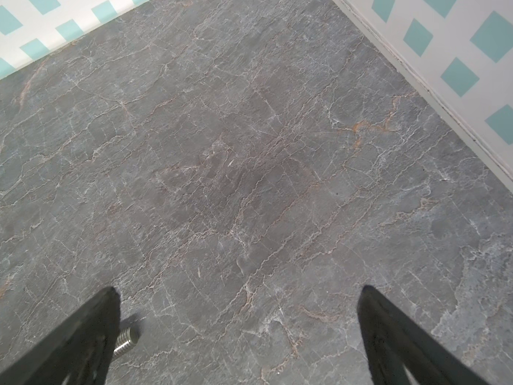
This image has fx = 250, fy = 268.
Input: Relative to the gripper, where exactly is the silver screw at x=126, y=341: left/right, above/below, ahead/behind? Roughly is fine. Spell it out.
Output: Nine centimetres to the left / thirteen centimetres down / six centimetres forward
